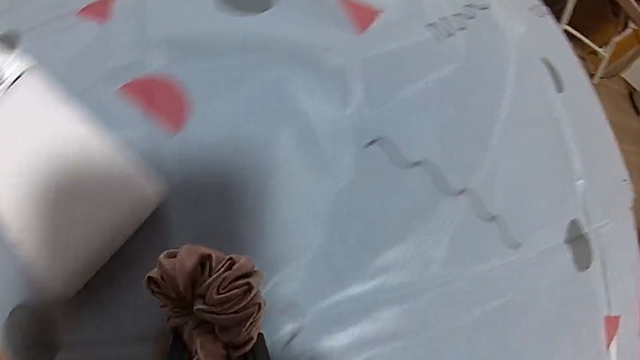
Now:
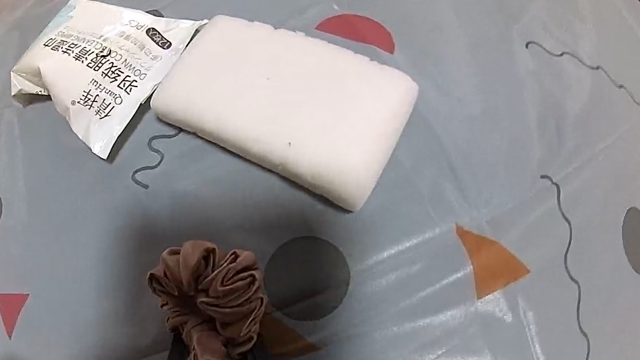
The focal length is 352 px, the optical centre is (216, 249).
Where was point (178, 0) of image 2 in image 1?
[34, 28]
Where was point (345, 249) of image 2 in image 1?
[54, 321]
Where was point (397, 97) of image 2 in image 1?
[118, 202]
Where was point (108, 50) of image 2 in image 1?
out of view
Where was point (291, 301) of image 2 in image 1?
[14, 347]
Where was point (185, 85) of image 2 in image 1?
out of view
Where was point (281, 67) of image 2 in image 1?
[40, 148]
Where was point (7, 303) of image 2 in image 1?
out of view
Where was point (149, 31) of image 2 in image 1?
out of view
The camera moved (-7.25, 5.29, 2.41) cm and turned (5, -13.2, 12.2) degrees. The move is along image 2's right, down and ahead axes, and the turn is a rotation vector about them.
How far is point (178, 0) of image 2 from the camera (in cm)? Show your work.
Same point in image 1: (34, 28)
Lens distortion: too large to triangulate
Depth by eye ≈ 17.4 cm
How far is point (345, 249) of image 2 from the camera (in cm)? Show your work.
Same point in image 1: (54, 321)
Lens distortion: too large to triangulate
Depth by eye ≈ 11.9 cm
